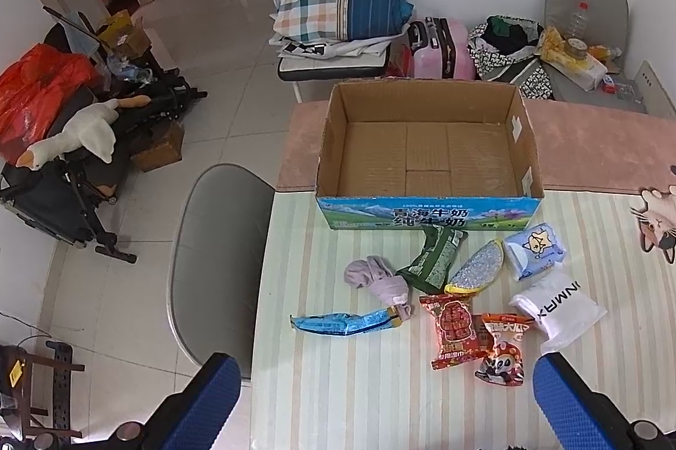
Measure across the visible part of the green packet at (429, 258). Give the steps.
Actual size: about 10.3 cm
Edge pixels: (416, 289), (443, 225)
Size in pixels = sqrt((443 - 416)^2 + (289 - 225)^2) = 69 px
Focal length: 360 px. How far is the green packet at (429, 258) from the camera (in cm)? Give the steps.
Distance from the camera = focal length * actual size / size in pixels = 360 * 10.3 / 69 = 53.7 cm
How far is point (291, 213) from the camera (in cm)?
61.1
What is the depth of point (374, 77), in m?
1.21
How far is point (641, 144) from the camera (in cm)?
62.8
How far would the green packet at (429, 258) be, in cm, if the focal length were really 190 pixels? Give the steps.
Distance from the camera = focal length * actual size / size in pixels = 190 * 10.3 / 69 = 28.4 cm
